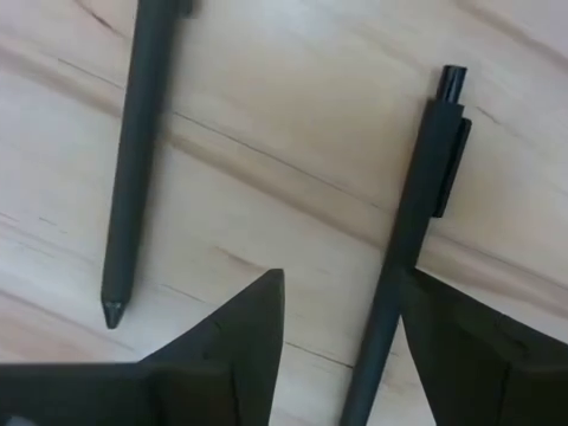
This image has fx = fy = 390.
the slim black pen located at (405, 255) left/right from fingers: 2.1 centimetres to the right
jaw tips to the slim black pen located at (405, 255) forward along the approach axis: 1.3 centimetres
